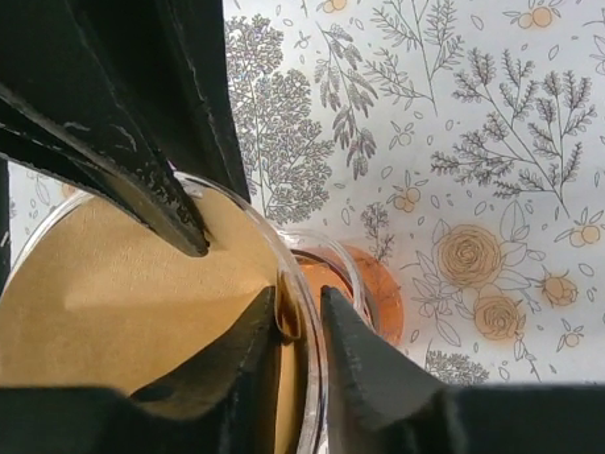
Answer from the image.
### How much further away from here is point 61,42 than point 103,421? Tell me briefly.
By about 4.6 centimeters.

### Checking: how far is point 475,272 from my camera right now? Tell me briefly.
31.8 centimeters or so.

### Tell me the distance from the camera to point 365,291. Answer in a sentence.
The camera is 32.7 centimeters from point 365,291.

